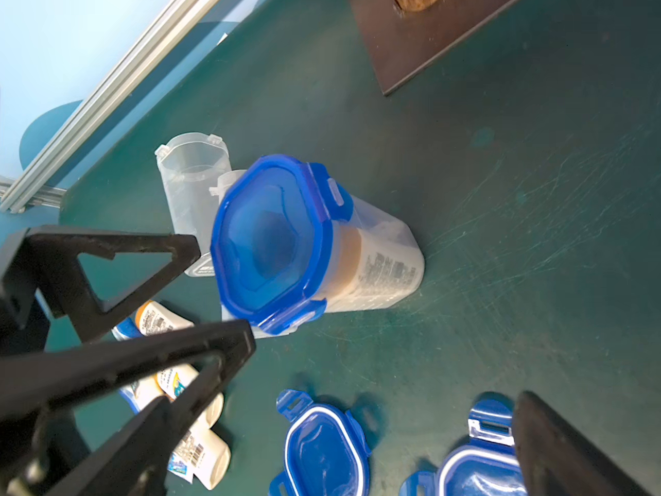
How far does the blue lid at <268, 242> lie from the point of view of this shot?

About 18.9cm.

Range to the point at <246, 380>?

It's roughly 38.5cm from the lens.

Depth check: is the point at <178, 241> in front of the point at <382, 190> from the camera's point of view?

yep

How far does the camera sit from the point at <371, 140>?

Approximately 32.8cm.

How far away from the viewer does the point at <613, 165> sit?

I'd estimate 21.8cm.

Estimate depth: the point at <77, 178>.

I'd say 77.0cm.

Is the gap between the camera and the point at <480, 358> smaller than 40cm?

yep

